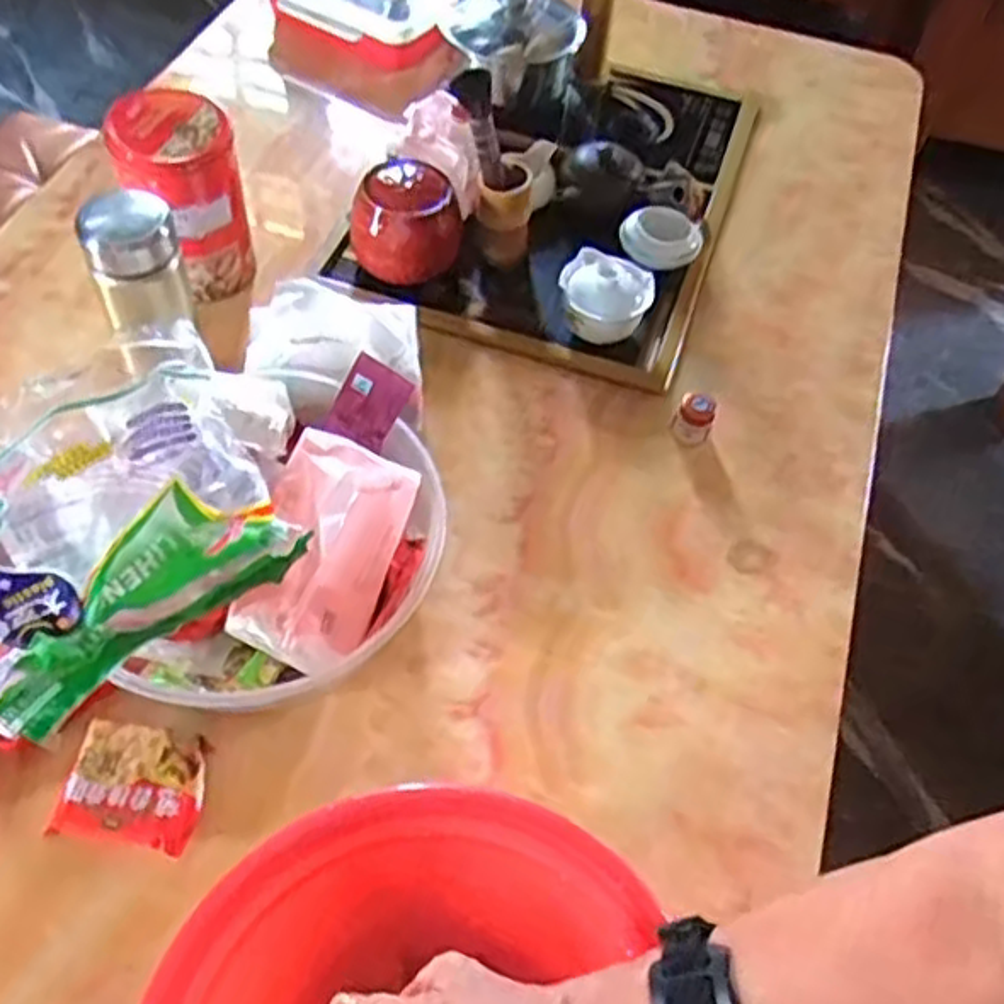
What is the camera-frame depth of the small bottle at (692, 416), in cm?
91.5
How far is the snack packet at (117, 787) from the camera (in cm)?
66.1
